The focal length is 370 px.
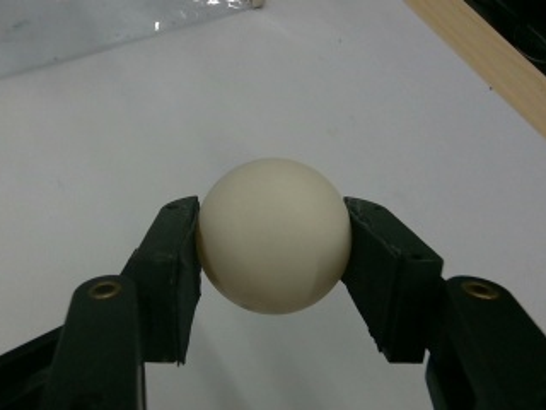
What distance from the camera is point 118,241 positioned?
174 millimetres

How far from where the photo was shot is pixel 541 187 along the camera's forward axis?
259 mm

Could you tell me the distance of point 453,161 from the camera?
0.824 feet

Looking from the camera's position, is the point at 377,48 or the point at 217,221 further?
the point at 377,48

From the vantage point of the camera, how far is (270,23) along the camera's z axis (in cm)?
26.8

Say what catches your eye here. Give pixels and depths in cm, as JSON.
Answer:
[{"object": "small cream ball", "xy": [272, 234], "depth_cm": 8.2}]

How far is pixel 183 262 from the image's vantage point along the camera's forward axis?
0.075 metres

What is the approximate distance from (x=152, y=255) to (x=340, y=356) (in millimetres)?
136

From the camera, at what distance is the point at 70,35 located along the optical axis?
222 millimetres

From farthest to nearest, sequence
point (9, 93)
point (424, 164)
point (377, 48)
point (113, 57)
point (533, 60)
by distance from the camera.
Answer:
1. point (533, 60)
2. point (377, 48)
3. point (424, 164)
4. point (113, 57)
5. point (9, 93)

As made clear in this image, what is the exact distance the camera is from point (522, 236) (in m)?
0.238

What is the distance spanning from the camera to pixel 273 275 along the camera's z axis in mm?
83

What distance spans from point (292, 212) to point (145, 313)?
3.8 cm

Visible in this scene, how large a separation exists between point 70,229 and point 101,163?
40mm

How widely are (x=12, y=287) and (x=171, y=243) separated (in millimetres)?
125

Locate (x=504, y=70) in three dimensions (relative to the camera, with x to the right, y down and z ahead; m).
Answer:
(0.198, -0.115, 0.336)

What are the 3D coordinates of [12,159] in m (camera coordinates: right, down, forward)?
(-0.134, -0.023, 0.178)

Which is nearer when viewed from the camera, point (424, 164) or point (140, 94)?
point (140, 94)
